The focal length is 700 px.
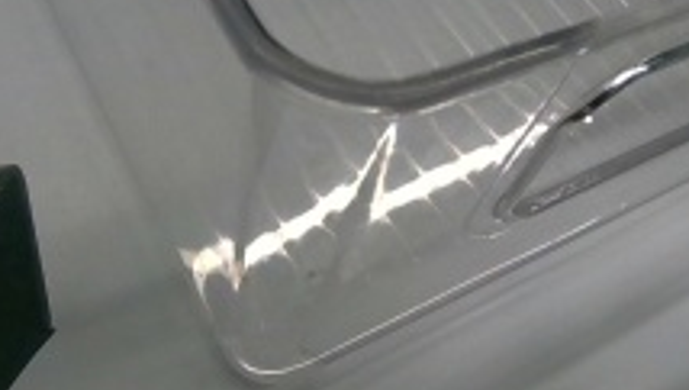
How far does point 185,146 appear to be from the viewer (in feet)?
0.464

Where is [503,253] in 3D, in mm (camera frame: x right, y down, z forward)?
(33, 12, 142)

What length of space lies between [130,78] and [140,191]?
0.091ft

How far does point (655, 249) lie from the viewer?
5.88 inches

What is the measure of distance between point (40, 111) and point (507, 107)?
0.330 ft

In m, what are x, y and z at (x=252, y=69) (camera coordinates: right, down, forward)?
(-0.020, -0.027, 0.155)

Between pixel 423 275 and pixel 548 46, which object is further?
pixel 548 46

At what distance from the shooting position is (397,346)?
4.99 inches

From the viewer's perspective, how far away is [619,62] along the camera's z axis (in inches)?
7.04

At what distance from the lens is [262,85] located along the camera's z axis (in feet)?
0.503

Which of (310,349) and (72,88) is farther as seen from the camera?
(72,88)

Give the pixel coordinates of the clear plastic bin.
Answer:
(400, 82)

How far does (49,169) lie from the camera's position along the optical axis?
0.133m

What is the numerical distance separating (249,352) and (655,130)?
112mm

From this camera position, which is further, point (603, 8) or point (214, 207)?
point (603, 8)

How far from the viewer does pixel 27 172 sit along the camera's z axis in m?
0.132

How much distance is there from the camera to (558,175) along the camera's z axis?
15.5 cm

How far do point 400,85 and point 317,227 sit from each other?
4.0 cm
